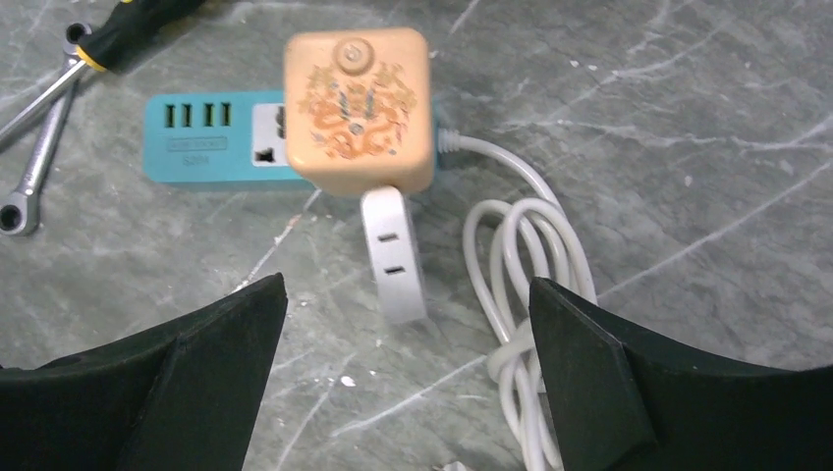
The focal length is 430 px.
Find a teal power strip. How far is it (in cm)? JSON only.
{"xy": [215, 144], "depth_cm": 22.6}
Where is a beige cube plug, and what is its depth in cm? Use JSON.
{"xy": [357, 82], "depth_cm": 16.0}
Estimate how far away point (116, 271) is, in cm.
25.8
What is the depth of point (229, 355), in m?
0.109
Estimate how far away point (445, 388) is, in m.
0.243
